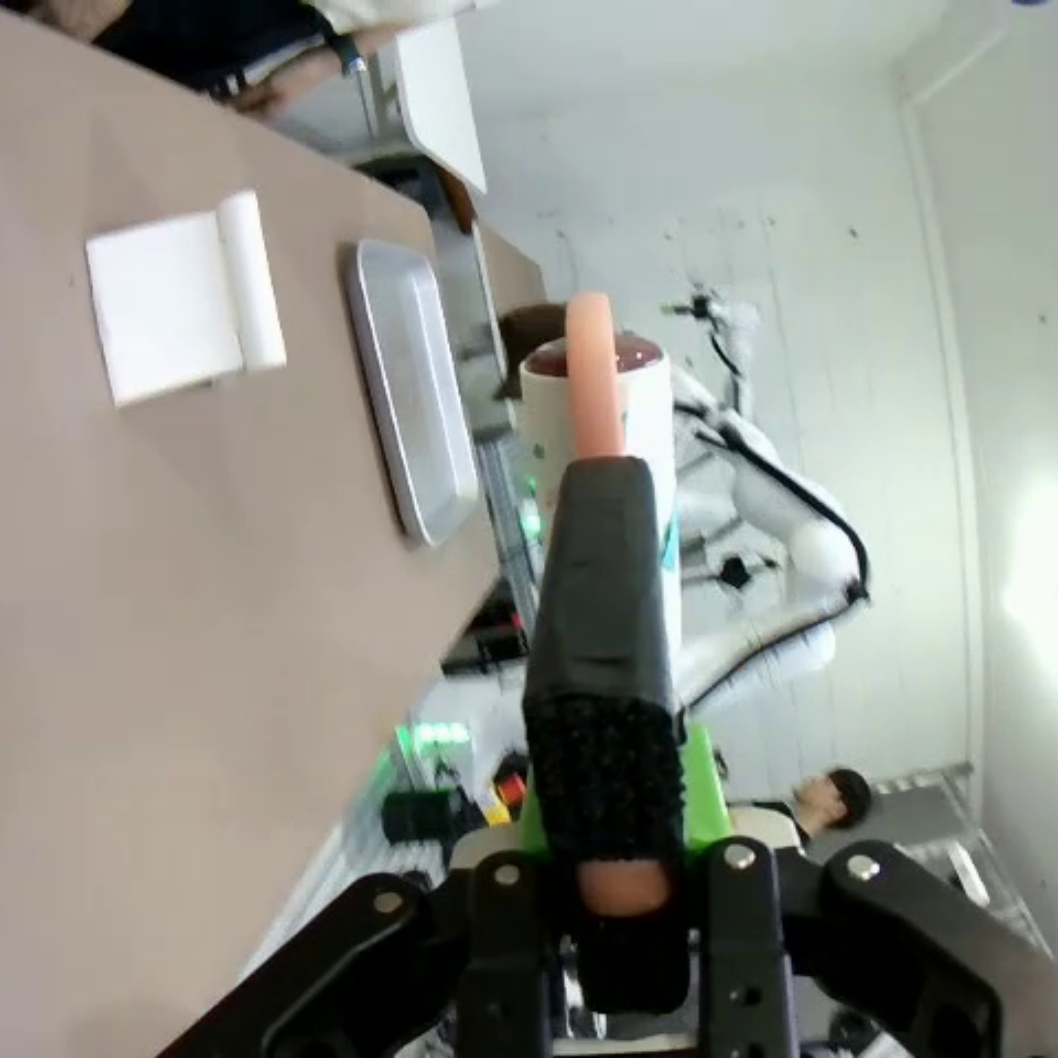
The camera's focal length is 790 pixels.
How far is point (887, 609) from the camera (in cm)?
397.5
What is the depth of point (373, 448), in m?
0.828
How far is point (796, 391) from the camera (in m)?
3.748
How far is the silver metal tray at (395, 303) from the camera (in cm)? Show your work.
Physical size ≈ 37.4 cm
Edge pixels: (382, 244), (445, 539)
Size in pixels = √((445 - 382)² + (539 - 244)²) = 302 px
Distance = focal length · physical size / size in pixels = 790 · 37.4 / 302 = 97.8 cm
